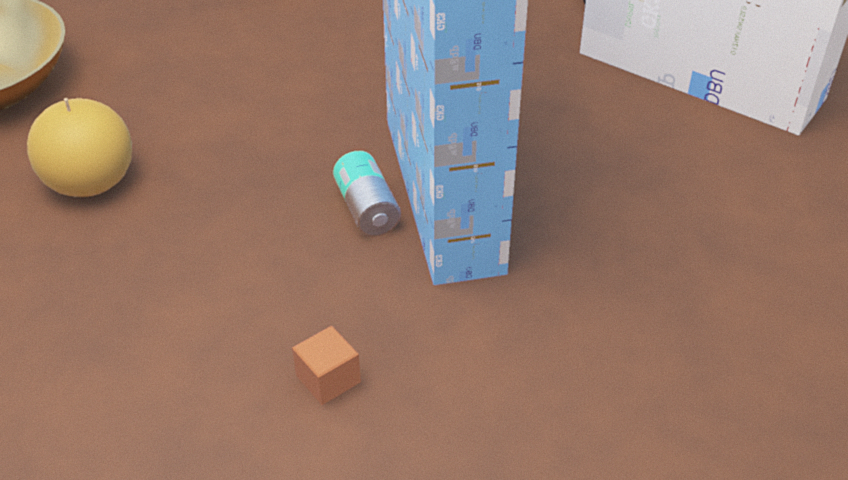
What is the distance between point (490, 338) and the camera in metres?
0.673

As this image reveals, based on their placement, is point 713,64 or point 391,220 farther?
point 713,64

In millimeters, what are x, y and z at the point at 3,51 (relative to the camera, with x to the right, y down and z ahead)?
(-375, -168, 907)

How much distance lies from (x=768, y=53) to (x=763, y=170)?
9.3 cm

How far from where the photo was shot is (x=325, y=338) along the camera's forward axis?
634 millimetres

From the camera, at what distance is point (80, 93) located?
2.866 ft

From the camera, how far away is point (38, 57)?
2.929 feet

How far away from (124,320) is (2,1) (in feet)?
1.267

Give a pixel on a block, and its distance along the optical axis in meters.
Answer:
(326, 365), 0.619 meters

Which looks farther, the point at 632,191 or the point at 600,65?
the point at 600,65

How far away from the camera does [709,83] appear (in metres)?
0.849

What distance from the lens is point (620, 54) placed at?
88.7 cm

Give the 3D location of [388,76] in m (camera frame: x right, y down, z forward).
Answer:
(-0.028, -0.128, 0.794)

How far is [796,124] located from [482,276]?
1.007ft

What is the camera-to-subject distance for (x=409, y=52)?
668mm

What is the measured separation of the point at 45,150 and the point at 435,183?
294 mm

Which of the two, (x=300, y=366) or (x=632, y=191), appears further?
(x=632, y=191)

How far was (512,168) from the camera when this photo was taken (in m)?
0.647
